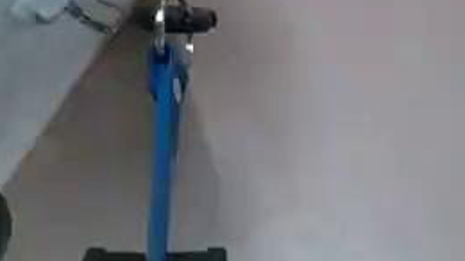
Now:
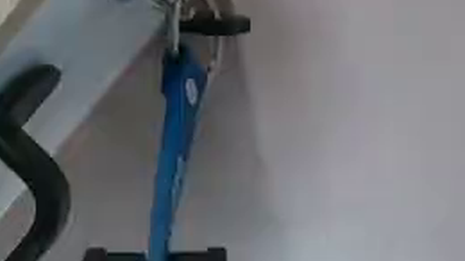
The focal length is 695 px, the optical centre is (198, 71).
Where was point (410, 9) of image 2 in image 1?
[348, 6]
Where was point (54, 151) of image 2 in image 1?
[12, 174]
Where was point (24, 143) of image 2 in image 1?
out of view
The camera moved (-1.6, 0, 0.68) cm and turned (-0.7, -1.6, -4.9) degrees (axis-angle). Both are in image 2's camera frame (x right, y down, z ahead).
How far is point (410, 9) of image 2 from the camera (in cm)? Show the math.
Same point in image 1: (348, 6)
Lens distortion: small
With the camera's turn undone = (348, 6) rotated by (0.7, 1.6, 4.9) degrees = (374, 11)
Shift in x = 374 - 410 = -36 px
Pixels from centre = 374 - 198 = 176 px
Depth = (focal length · move right - pixels from centre · move ahead) / shift = (695 · (-1.6) - 176 · 0.68) / (-36) = (-1112 - 119.68) / (-36) = -1231.68 / (-36) = 34.2 cm
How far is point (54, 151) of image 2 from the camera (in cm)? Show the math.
Same point in image 1: (12, 174)
Lens distortion: small
With the camera's turn undone = (12, 174) rotated by (0.7, 1.6, 4.9) degrees = (25, 149)
Shift in x = 25 - 54 = -29 px
Pixels from centre = 25 - 198 = -173 px
Depth = (focal length · move right - pixels from centre · move ahead) / shift = (695 · (-1.6) - (-173) · 0.68) / (-29) = (-1112 - (-117.64)) / (-29) = -994.36 / (-29) = 34.3 cm
